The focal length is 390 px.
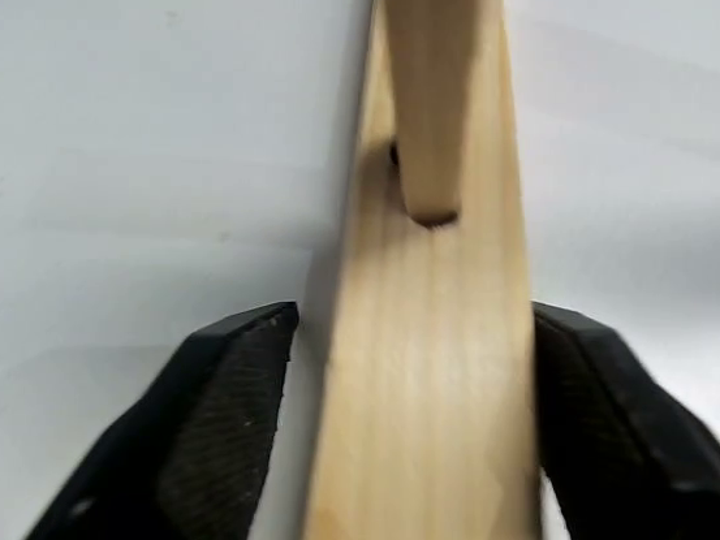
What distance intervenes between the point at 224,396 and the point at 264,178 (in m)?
0.060

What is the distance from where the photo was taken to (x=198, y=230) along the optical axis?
102 mm

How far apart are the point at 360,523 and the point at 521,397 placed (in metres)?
0.036

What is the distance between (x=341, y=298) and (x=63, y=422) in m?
0.063

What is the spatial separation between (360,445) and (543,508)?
33mm

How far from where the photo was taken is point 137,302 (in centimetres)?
9.6

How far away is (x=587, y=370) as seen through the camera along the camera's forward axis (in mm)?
60

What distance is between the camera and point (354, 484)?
0.220 ft

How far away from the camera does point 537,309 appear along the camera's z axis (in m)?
0.082

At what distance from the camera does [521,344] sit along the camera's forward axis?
0.074 metres

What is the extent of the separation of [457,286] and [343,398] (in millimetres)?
32

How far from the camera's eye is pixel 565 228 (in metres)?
0.098

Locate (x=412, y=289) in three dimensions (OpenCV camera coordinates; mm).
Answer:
(11, 4, 79)

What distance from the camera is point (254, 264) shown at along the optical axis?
0.099 meters

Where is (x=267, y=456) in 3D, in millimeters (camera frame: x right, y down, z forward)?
(-19, 38, 81)

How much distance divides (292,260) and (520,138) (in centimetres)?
7.1

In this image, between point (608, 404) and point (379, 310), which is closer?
point (608, 404)

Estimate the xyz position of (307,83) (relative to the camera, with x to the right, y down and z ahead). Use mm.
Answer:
(-15, -54, 119)

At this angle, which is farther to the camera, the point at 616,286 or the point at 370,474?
the point at 616,286

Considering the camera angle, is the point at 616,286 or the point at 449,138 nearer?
the point at 449,138

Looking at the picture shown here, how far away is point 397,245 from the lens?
0.083 metres
